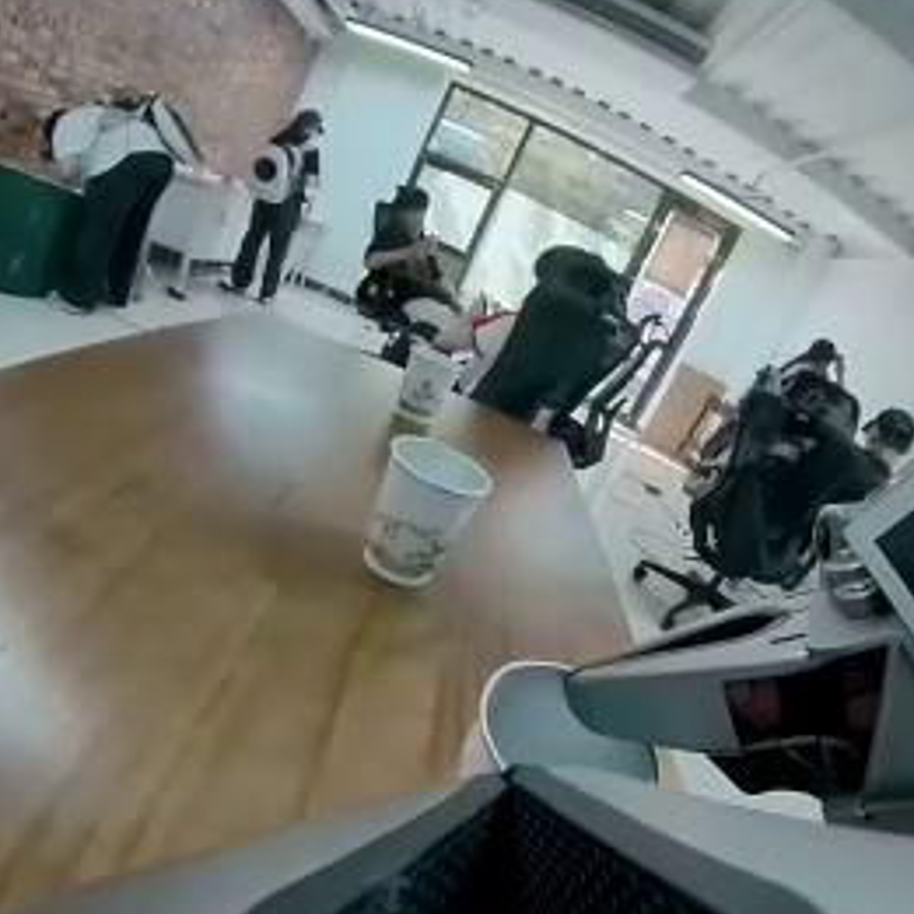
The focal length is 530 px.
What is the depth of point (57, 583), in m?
0.221
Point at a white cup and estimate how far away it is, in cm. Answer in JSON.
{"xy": [432, 488], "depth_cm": 33.3}
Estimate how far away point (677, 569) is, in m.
2.700
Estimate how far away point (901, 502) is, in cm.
12.1
